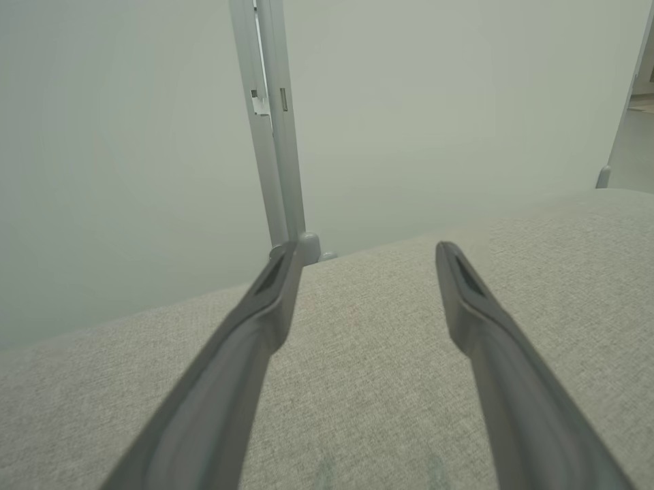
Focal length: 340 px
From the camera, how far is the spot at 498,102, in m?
0.680

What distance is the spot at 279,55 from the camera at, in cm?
49.9

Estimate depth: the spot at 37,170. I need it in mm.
449

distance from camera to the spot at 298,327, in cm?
24.0

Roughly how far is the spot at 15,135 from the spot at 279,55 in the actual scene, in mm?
356

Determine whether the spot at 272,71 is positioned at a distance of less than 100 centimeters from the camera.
yes

